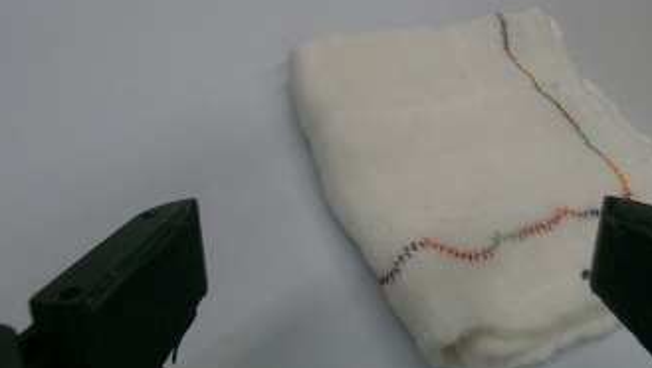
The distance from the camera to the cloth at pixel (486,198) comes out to 14.6 centimetres.
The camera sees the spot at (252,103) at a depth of 18.9 centimetres.
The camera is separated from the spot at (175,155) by 17.0 centimetres.
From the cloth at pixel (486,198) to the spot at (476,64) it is 7.4 centimetres.
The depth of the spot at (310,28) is 22.4 centimetres.
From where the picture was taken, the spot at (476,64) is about 19.0 centimetres away.
